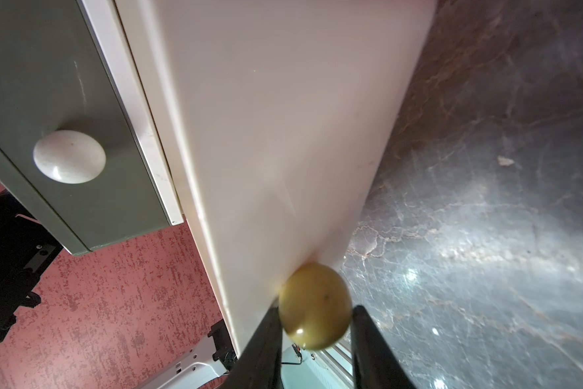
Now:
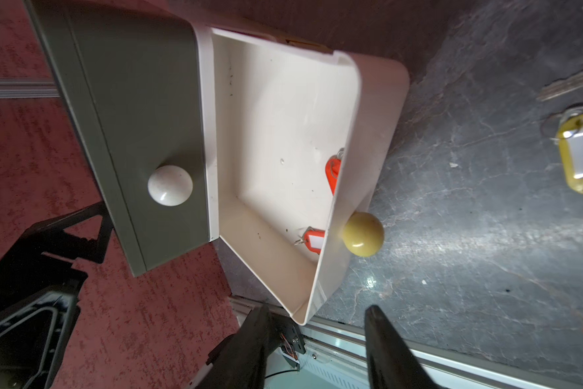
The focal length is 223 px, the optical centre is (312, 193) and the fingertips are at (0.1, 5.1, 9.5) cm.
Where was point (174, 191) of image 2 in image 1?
[67, 165]
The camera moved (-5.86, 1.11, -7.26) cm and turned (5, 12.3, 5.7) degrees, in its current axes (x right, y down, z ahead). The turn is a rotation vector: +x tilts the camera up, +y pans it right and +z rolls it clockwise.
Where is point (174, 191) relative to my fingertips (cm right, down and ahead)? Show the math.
Match in image 1: (67, 165)
Lens distortion: small
With the camera's turn undone = (67, 165) rotated by (-5, -12.3, -5.7) degrees = (-74, 214)
Shift in x = -74 - 174 = -248 px
Pixels from centre = -74 - 312 = -386 px
Depth = (focal length * move right - pixels from centre * move ahead) / shift = (223 * (-5.86) - (-386) * (-7.26)) / (-248) = (-1306.78 - 2802.36) / (-248) = -4109.14 / (-248) = 16.6 cm
Right of the camera = (x - centre x) * depth / focal length = (174 - 312) * 16.6 / 223 = -10.3 cm
Down from the camera = (y - centre y) * depth / focal length = (191 - 193) * 16.6 / 223 = -0.1 cm
Offset = (right, down, depth) - fingertips = (-10.3, -0.1, 16.6) - (0.1, 5.1, 9.5) = (-10.4, -5.2, 7.1) cm
Between the fingers? no
